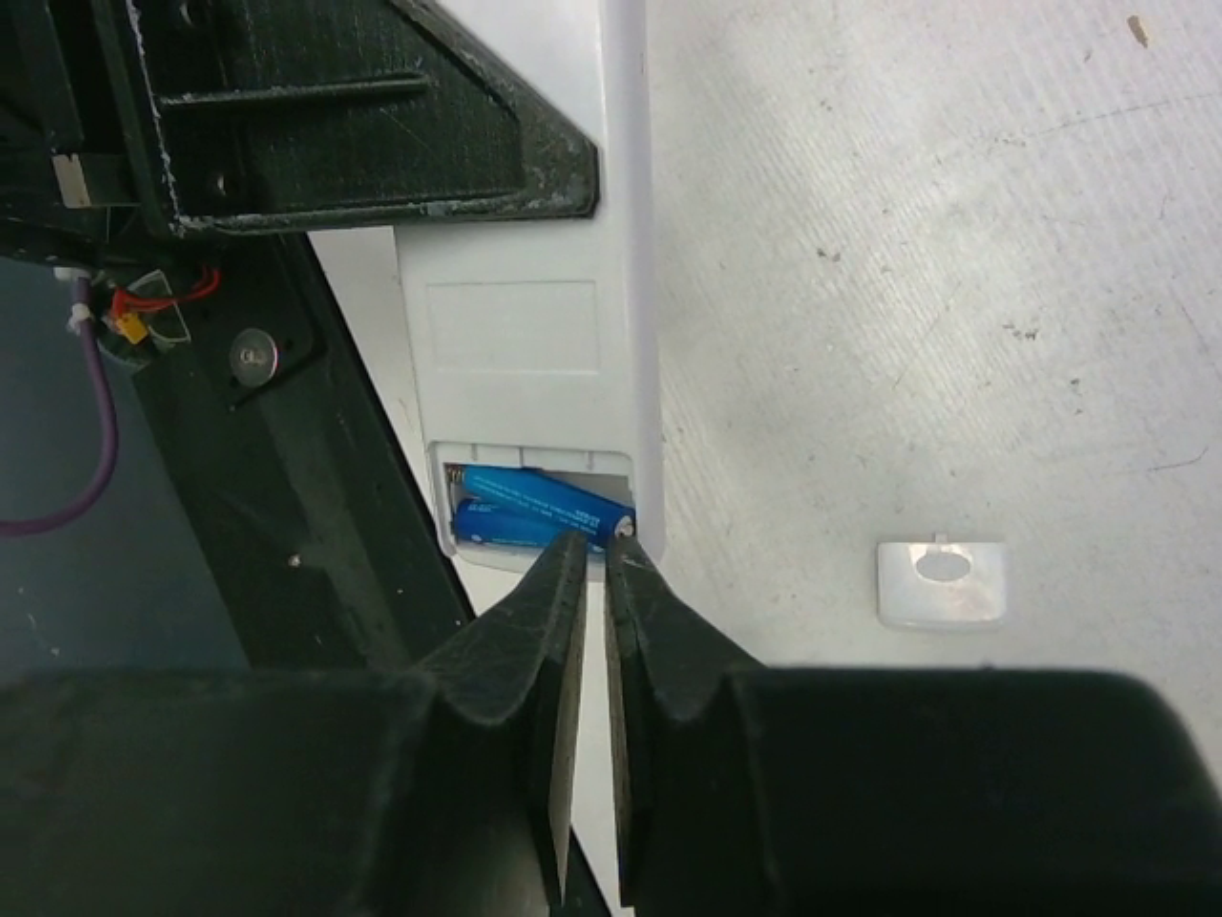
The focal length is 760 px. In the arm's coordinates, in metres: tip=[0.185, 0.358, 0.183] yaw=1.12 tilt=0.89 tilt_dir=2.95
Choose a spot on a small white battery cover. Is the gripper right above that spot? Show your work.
Small white battery cover: at (940, 579)
Going straight down, the gripper lands at: (726, 492)
Offset right in the image: about 0.085 m
Offset up in the image: about -0.032 m
Image right, in the arm's axes = (cos(yaw), sin(yaw)) = (cos(1.12), sin(1.12)) = (0.436, 0.900)
Image up, in the arm's axes = (-sin(yaw), cos(yaw)) = (-0.900, 0.436)
Move = offset right * image right + offset up * image up = 0.085 * (0.436, 0.900) + (-0.032) * (-0.900, 0.436) = (0.066, 0.063) m
New position = tip + move = (0.185, 0.358) + (0.066, 0.063) = (0.251, 0.421) m
Length of the move = sqrt(0.066^2 + 0.063^2) = 0.091 m
Lined up (within 0.02 m)? 0.091 >= 0.02, so no
